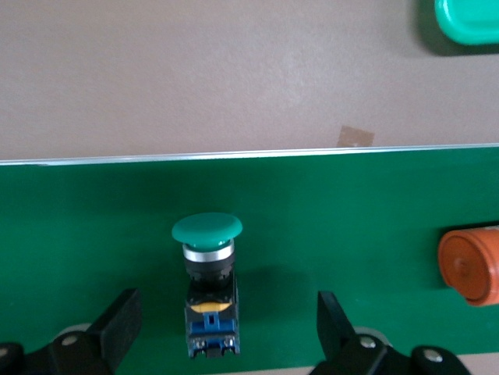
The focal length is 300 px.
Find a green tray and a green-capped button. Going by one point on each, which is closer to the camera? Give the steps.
Green tray: pixel (348, 224), depth ≈ 19.1 cm
Green-capped button: pixel (207, 230), depth ≈ 16.8 cm
Comparison: 16.8 < 19.1
Closer to the camera: green-capped button
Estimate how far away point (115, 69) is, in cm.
23.1
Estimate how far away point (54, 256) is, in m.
0.185
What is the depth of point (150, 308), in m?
0.194
